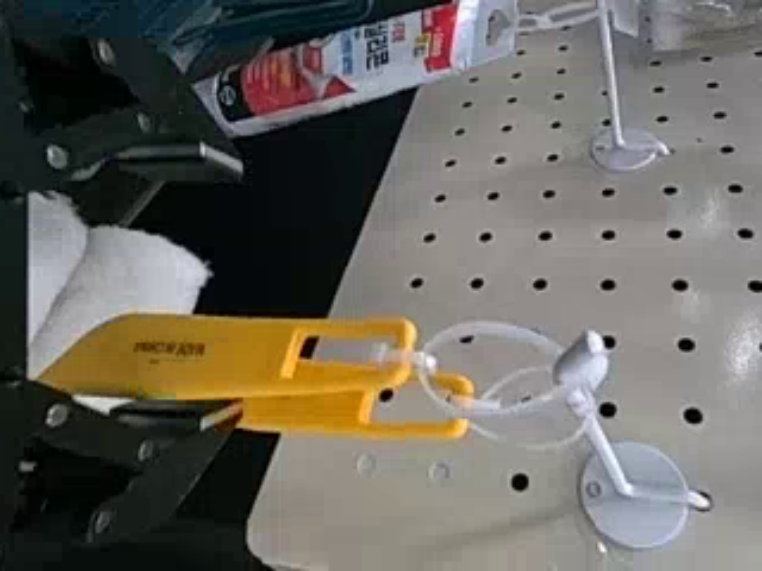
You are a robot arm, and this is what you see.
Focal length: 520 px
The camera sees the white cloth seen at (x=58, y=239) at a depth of 15 centimeters.
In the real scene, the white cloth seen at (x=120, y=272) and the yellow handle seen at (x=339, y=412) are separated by 10 centimeters, point to point.
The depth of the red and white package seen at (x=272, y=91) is 25 centimeters.
